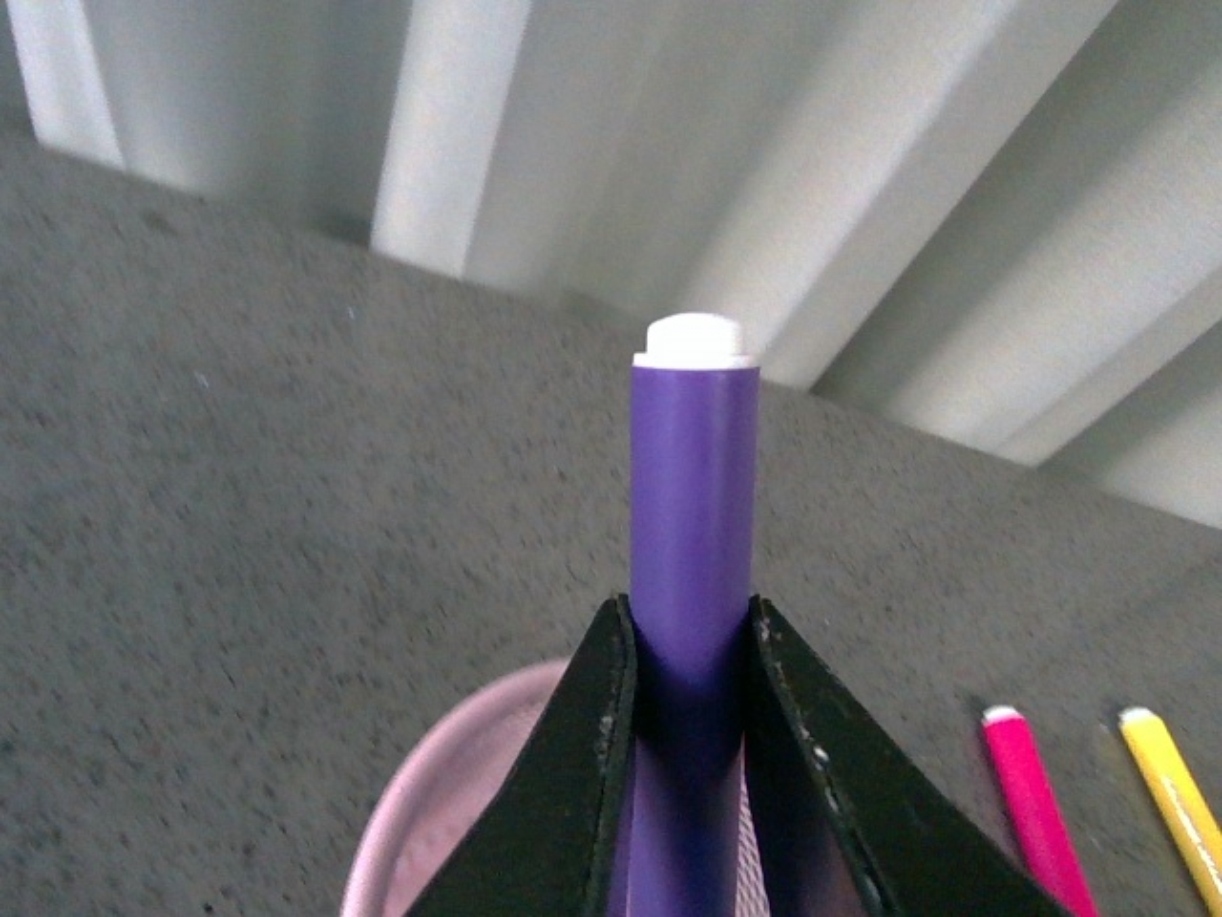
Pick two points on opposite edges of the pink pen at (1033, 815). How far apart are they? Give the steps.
Real size ≈ 1.6 cm
Endpoints: (1013, 823), (1056, 807)
Size in the image = √((1056 - 1013)² + (823 - 807)²) = 46 px
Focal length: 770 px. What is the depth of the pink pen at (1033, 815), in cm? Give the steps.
Distance = focal length · real size / size in the image = 770 · 1.6 / 46 = 26.8 cm
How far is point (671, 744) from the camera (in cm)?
8.9
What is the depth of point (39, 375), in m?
0.244
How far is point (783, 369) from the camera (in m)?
0.399
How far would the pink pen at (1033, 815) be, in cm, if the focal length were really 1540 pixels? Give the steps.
Distance = focal length · real size / size in the image = 1540 · 1.6 / 46 = 53.6 cm
